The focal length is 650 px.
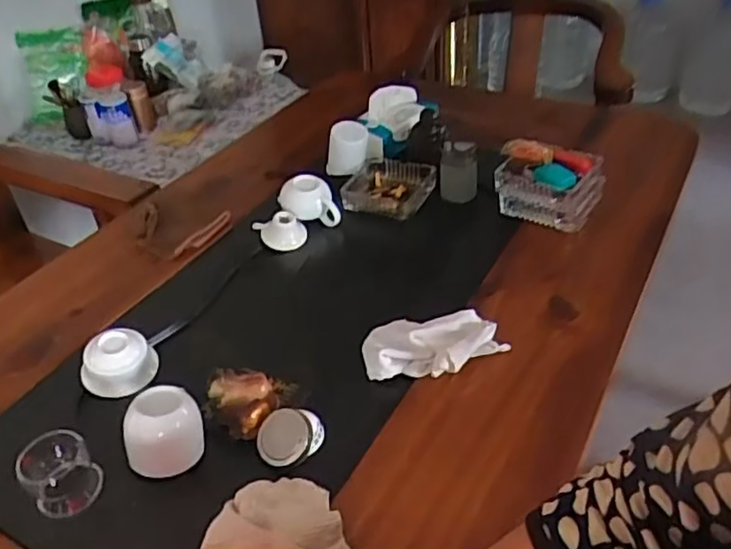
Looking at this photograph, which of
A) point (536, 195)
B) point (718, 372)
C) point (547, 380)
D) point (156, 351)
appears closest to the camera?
point (547, 380)

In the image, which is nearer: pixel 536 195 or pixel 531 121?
pixel 536 195

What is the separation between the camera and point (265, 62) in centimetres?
216.8

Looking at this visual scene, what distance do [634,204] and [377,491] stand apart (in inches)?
23.95

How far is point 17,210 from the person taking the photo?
5.108 feet

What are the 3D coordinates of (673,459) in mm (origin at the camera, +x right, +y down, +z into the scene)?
(165, 99, 352)

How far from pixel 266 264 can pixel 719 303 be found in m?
1.594

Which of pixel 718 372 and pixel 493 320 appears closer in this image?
pixel 493 320

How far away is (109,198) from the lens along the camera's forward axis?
4.000 ft

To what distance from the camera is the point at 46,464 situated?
0.632 m

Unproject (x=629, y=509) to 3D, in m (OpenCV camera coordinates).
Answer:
(0.147, 0.131, 0.365)

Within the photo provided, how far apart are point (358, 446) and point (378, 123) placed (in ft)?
2.023

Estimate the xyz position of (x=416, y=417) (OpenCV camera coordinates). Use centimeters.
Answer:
(5.3, 14.9, 68.2)

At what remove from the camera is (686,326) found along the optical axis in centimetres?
194.0

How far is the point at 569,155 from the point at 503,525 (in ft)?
1.794

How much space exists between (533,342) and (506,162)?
29.7 cm

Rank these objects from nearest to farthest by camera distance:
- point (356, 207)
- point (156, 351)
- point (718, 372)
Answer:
point (156, 351) → point (356, 207) → point (718, 372)

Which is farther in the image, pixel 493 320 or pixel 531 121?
pixel 531 121

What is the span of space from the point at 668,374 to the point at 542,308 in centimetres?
129.2

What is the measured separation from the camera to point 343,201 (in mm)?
1022

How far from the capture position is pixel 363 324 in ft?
2.997

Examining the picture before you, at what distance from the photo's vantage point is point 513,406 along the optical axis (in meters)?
0.695

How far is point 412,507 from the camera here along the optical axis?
0.602 m
